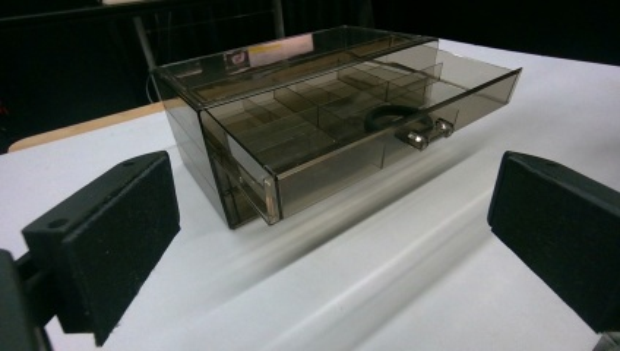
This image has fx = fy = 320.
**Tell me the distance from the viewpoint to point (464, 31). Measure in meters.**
about 1.448m

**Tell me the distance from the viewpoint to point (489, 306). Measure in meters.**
about 0.194m

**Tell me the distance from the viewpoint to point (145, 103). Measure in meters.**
about 1.780m

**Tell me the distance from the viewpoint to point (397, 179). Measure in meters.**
about 0.306m

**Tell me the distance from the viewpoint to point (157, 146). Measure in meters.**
about 0.400m

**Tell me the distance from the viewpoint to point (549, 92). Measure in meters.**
about 0.458m

